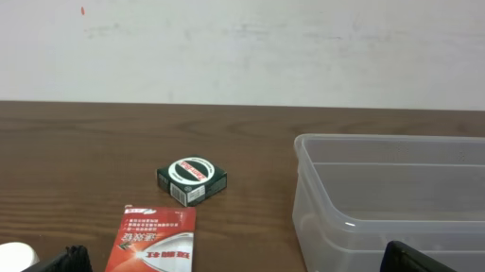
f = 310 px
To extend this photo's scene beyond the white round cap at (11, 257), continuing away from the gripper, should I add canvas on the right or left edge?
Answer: left
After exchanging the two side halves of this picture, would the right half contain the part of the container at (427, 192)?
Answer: no
